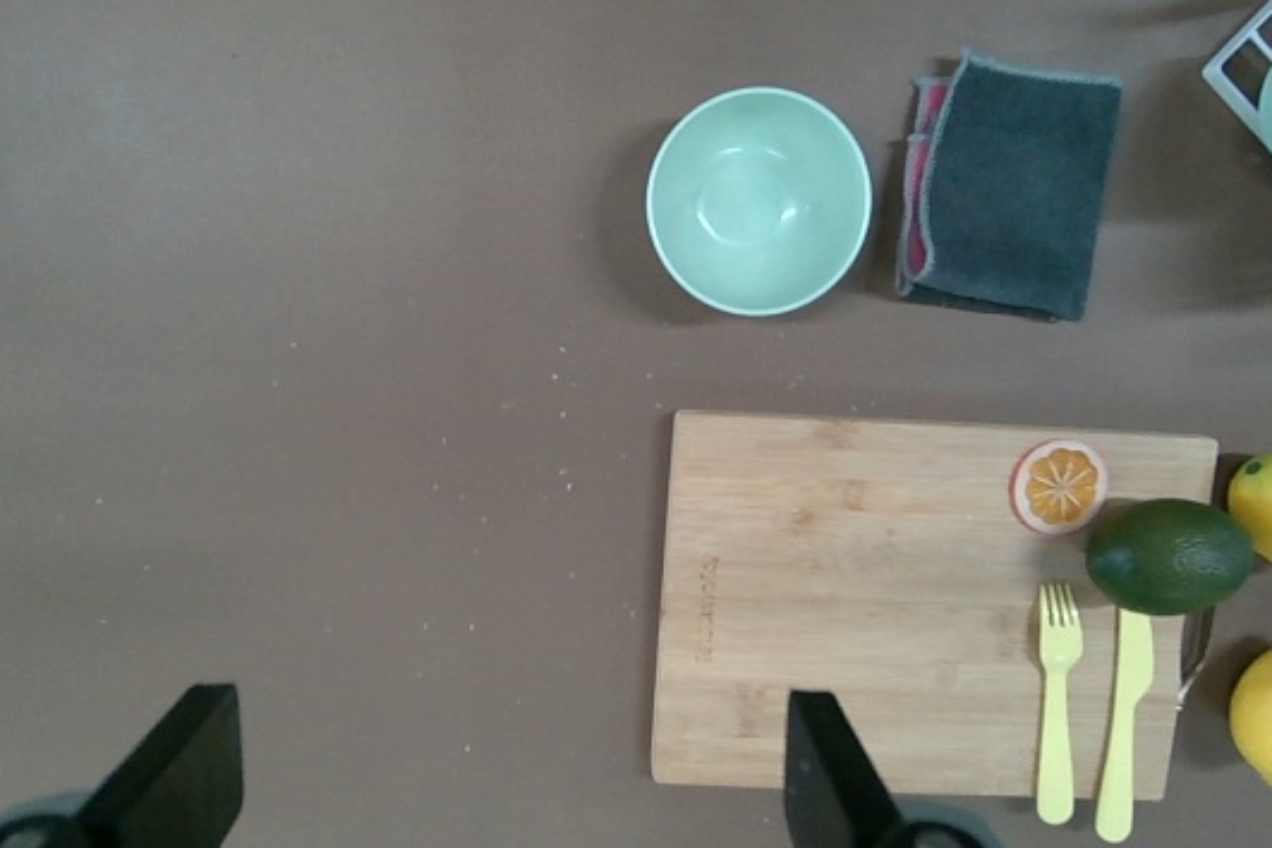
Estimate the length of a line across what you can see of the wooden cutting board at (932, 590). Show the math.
Actual span ~ 23.8 cm
Opposite edges: (923, 794), (941, 426)
Span in the image = sqrt((941 - 923)**2 + (794 - 426)**2) = 368 px
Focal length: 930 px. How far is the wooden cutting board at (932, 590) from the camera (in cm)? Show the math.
Depth = focal length * actual span / span in the image = 930 * 23.8 / 368 = 60.1 cm
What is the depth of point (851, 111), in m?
0.536
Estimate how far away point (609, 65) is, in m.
0.532
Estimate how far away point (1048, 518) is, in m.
0.556
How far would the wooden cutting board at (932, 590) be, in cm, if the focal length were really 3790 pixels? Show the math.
Depth = focal length * actual span / span in the image = 3790 * 23.8 / 368 = 245.1 cm
